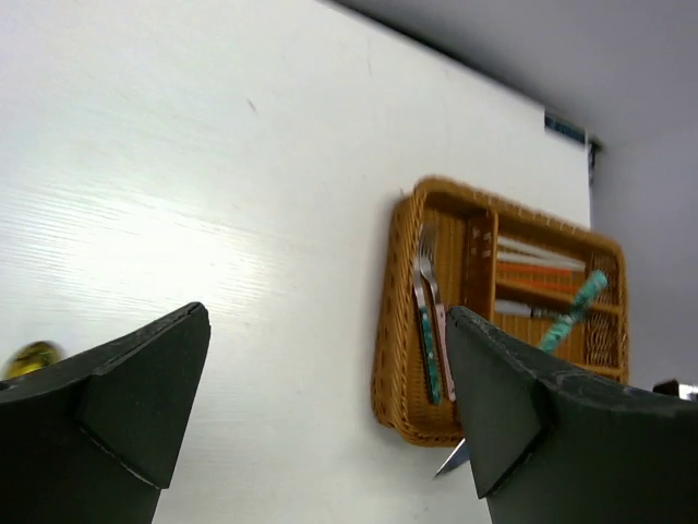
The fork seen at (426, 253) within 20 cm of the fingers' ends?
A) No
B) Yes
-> A
